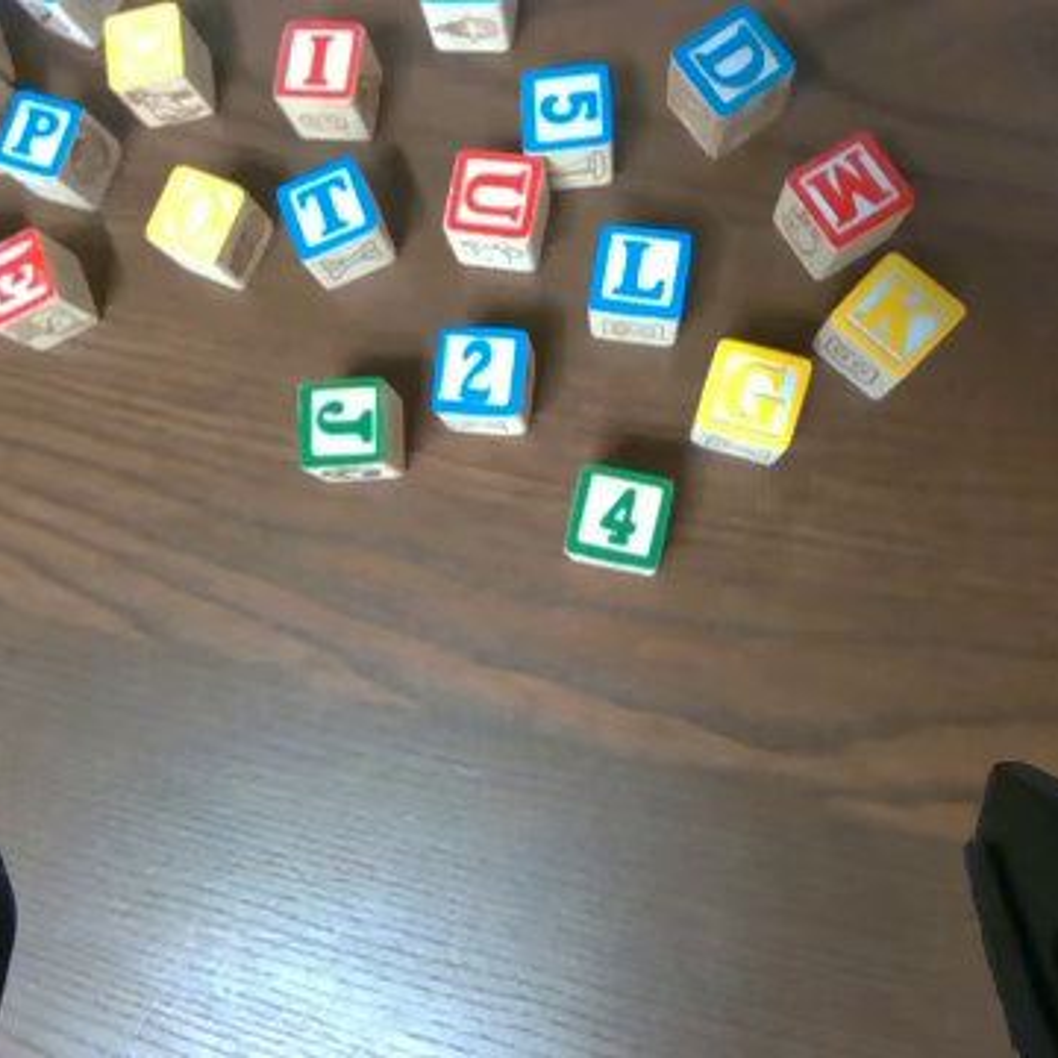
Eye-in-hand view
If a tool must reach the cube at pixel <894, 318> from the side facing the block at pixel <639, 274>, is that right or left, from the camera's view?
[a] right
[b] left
b
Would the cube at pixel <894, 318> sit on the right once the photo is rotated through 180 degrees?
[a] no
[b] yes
a
